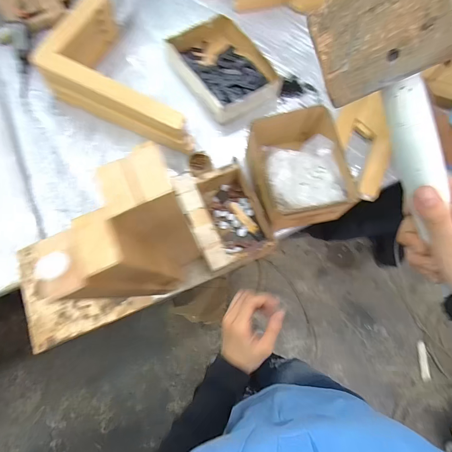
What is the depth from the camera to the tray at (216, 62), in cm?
85.8
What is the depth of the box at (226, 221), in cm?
65.7
